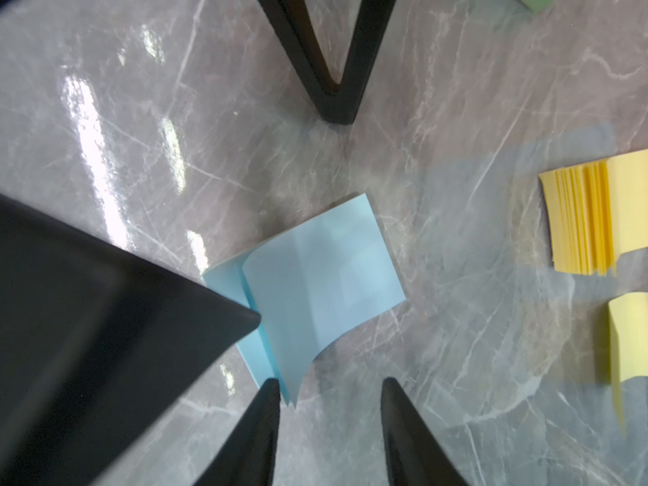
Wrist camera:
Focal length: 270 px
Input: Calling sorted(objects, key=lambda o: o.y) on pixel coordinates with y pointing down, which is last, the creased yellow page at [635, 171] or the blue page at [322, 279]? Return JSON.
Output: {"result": "the blue page"}
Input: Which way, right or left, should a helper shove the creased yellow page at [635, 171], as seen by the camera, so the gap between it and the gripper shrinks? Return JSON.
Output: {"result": "left"}
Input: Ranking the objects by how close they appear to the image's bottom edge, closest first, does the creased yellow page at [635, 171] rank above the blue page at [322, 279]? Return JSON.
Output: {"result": "no"}
